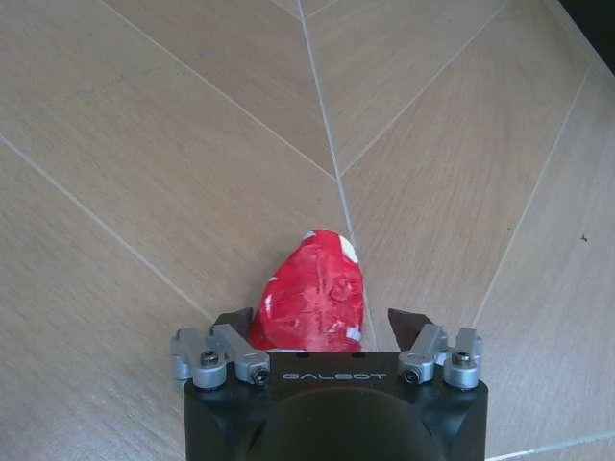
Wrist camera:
Q1. What distance is pixel (96, 70) from the camera at in centimeters? Reply in plain English.
A1. 28.4 centimetres from the camera.

Q2. how far is pixel (15, 405) from pixel (96, 70) in real life
Report lengths in centimeters. Reply in plain English.
A2. About 23.3 centimetres, straight-line.

Q3. Please report the distance between the lens and pixel (484, 240). Report lengths in centimeters. Reply in plain English.
A3. Roughly 30.5 centimetres from the viewpoint.

